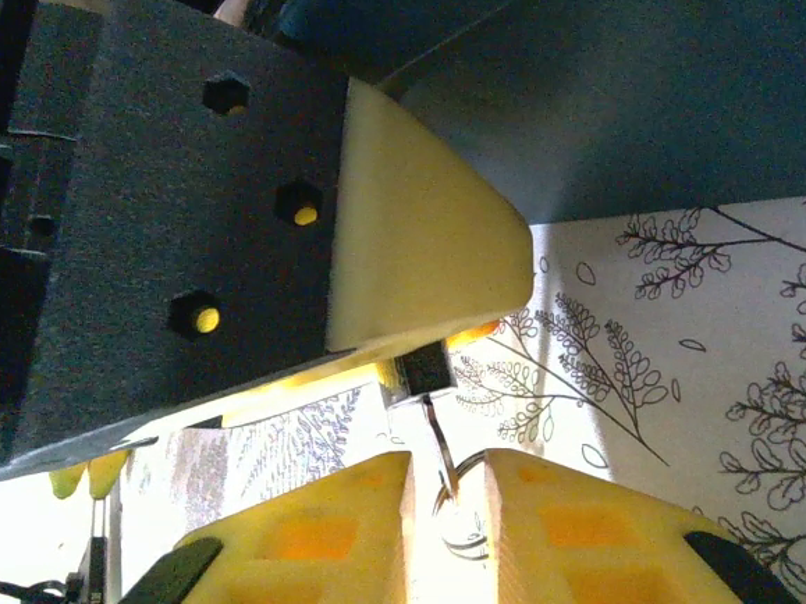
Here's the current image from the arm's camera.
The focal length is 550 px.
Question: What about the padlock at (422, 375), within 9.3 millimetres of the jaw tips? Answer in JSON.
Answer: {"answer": false}

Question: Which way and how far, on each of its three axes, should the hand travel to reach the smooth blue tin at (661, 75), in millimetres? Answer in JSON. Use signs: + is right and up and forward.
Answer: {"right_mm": 26, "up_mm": 65, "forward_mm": 2}

